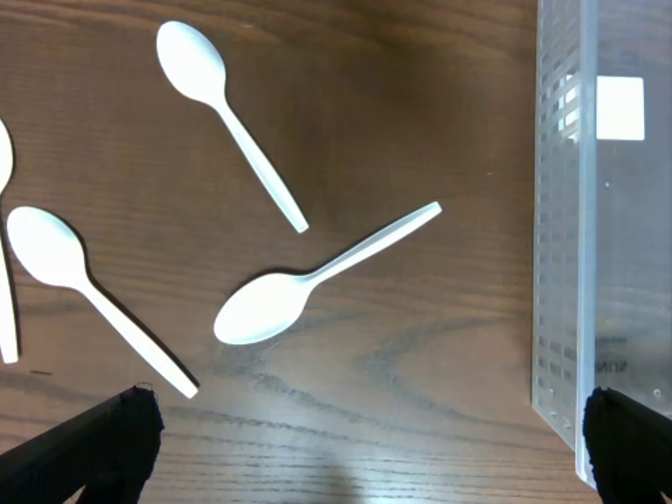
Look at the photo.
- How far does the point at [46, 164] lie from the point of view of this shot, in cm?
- Around 31.1 centimetres.
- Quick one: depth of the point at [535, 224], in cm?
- Its depth is about 30.2 centimetres.
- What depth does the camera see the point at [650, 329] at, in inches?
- 12.0 inches or so.
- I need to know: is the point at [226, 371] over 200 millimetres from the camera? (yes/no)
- Yes
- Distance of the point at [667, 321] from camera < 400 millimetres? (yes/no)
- Yes
